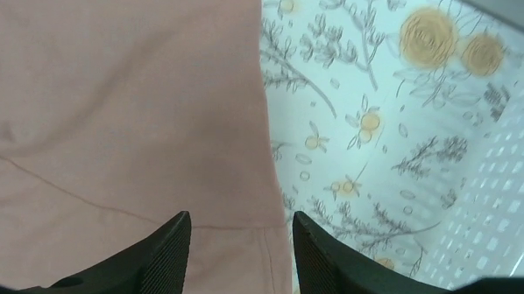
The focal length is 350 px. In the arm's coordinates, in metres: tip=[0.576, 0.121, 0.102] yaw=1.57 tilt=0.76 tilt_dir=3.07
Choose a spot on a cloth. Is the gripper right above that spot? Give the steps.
Cloth: pixel (116, 106)
Going straight down, the gripper lands at: (234, 188)
Error right in the image ≈ -0.075 m
Error up in the image ≈ 0.055 m
Image right, in the arm's axes = (cos(yaw), sin(yaw)) = (cos(1.57), sin(1.57)) = (0.001, 1.000)
Image up, in the arm's axes = (-sin(yaw), cos(yaw)) = (-1.000, 0.001)
Move = error right * image right + error up * image up = -0.075 * (0.001, 1.000) + 0.055 * (-1.000, 0.001) = (-0.055, -0.075) m
New position = tip + move = (0.576, 0.121) + (-0.055, -0.075) = (0.521, 0.046) m
Distance to move = sqrt((-0.055)^2 + (-0.075)^2) = 0.093 m
Lined up (within 0.02 m)? 0.093 >= 0.02, so no
